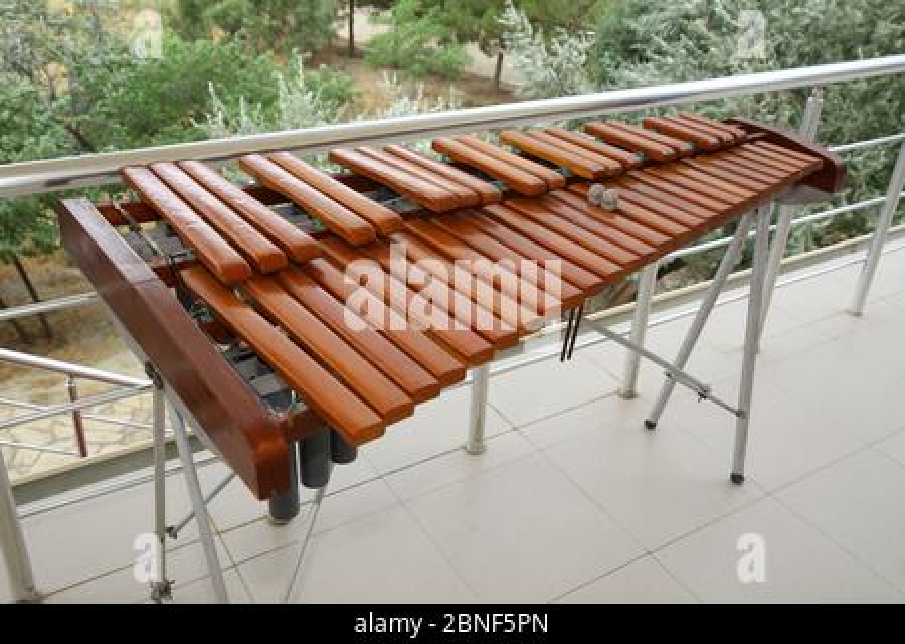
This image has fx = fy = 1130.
Question: the camera and the floor tile @ (363, 566) less than 14 feet apart?
Answer: Yep.

Question: ok so the wooden key @ (288, 361) and the railing post @ (787, 210), which one is further away from the camera in this shot
Answer: railing post

Question: How far does the wooden key @ (288, 361) sit from the railing post @ (787, 210) (feet)? Digits only.
Answer: 5.8

